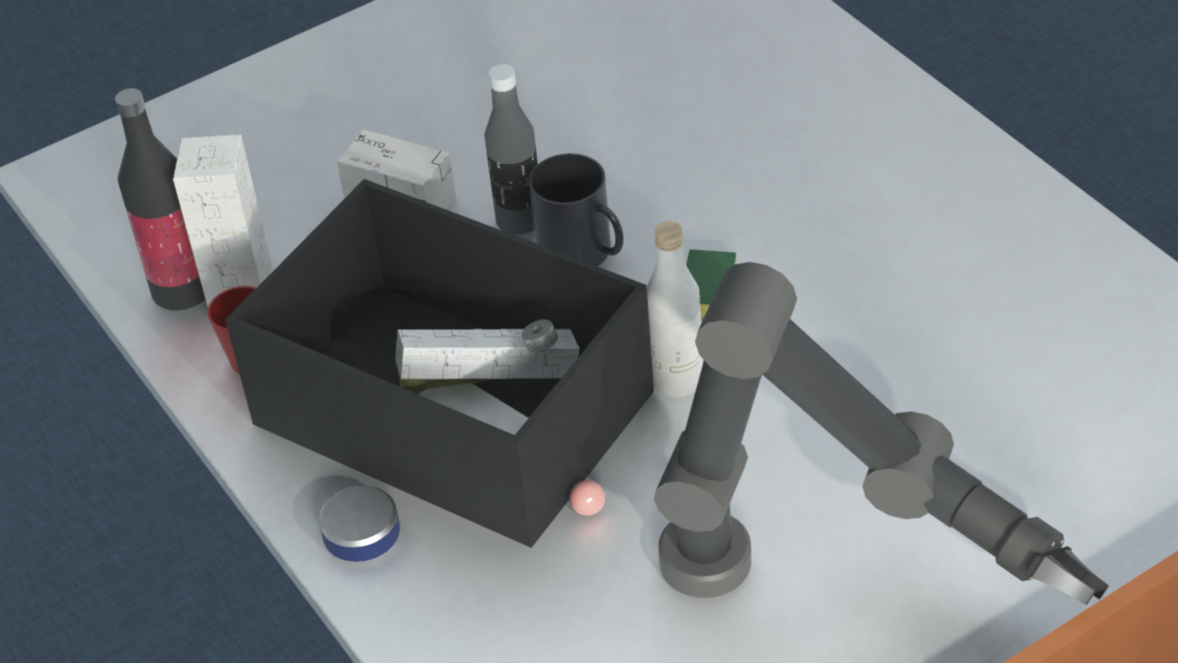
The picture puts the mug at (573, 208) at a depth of 2.58 m.
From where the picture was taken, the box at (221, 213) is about 2.54 m away.
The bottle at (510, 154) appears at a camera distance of 2.62 m.
